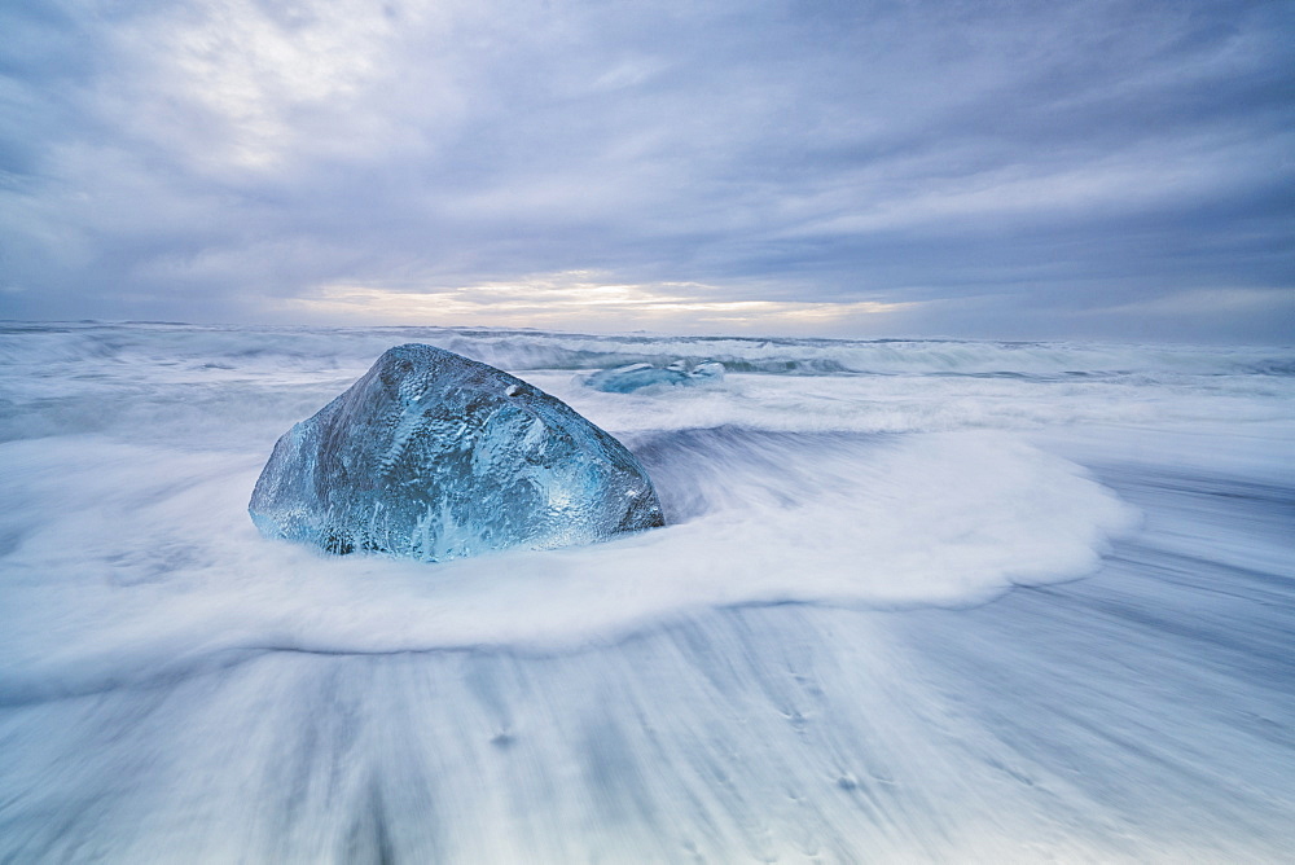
what is distance of the ice fragment in surf at (447, 465) to the camera
(in centimetres) Round it. Say it as you would aloud. -> One hundred ninety-eight centimetres.
